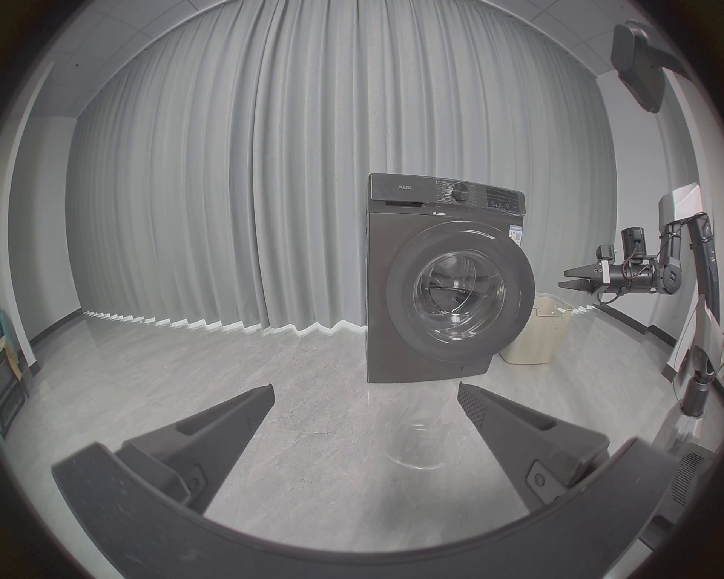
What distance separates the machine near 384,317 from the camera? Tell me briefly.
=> That's 709 millimetres.
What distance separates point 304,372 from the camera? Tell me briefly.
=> That's 909 millimetres.
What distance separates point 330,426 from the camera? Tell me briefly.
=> That's 632 millimetres.
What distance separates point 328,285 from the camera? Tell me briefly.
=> That's 1195 millimetres.
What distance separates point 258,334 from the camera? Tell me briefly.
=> That's 1214 millimetres.
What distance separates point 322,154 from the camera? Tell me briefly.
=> That's 938 millimetres.
